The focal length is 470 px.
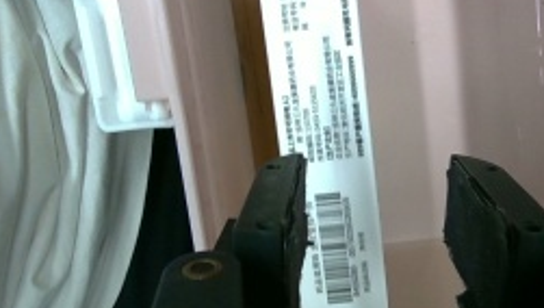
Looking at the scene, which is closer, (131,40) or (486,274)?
(486,274)

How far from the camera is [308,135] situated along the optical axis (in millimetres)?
145

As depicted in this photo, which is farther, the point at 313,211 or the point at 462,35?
the point at 462,35

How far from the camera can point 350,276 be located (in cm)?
15.0

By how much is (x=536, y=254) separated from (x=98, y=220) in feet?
0.946

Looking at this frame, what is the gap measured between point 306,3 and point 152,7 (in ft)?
0.153

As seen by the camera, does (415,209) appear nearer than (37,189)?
Yes

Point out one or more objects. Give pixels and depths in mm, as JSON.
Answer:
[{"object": "latch", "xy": [109, 55], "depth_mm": 143}, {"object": "white printed label", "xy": [321, 66], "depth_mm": 142}]

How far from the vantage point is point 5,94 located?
0.886 feet

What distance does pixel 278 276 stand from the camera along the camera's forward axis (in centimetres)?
7.3

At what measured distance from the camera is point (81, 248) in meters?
0.309

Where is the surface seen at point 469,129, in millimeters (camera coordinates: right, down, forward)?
(100, -13, 227)

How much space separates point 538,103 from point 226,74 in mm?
159

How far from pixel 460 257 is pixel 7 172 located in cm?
25.4

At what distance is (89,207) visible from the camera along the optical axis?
305 mm

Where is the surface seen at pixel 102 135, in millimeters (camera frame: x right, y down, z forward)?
(-100, -11, 299)

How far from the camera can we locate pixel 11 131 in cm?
27.1

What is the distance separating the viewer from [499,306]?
0.070 metres
